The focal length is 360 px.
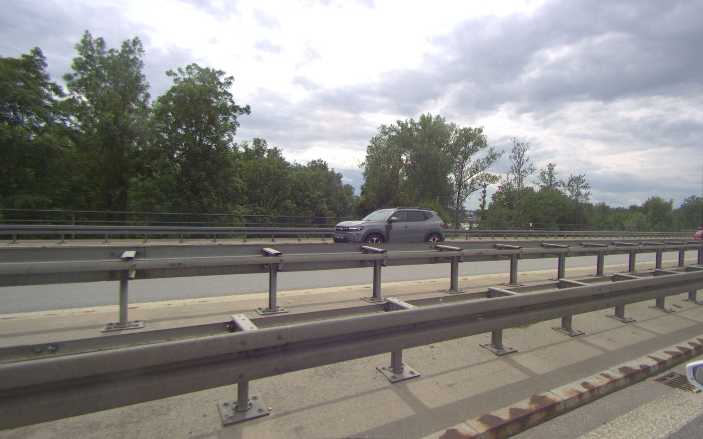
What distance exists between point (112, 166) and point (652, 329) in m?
28.1

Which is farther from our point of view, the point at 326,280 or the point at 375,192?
the point at 375,192

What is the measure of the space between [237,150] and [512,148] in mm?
67332

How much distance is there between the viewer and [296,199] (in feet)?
125

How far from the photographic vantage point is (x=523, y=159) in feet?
248

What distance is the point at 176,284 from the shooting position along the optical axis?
548 cm

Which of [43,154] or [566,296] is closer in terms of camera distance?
[566,296]

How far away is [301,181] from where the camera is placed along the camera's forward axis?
37.7 meters

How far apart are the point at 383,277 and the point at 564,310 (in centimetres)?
317

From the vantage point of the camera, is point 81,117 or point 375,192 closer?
point 81,117

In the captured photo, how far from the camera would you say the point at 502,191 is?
249ft

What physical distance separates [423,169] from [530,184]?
21.7 m

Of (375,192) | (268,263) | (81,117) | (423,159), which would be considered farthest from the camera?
(423,159)

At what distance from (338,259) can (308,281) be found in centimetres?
151

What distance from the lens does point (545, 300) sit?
3.69 metres

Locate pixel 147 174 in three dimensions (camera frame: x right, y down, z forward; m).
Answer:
(-13.33, -2.96, 23.28)

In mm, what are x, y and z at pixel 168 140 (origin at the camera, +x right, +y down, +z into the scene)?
(-10999, -4672, 21348)

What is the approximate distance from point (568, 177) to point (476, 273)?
73.2 meters

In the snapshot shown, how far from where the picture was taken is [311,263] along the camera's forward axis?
4369mm

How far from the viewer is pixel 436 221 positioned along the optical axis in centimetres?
1344

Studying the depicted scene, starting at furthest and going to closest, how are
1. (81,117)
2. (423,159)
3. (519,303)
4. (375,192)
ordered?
(423,159) → (375,192) → (81,117) → (519,303)

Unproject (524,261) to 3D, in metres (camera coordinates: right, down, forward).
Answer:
(4.55, 1.01, 9.62)

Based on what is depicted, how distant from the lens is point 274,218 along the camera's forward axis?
38804mm
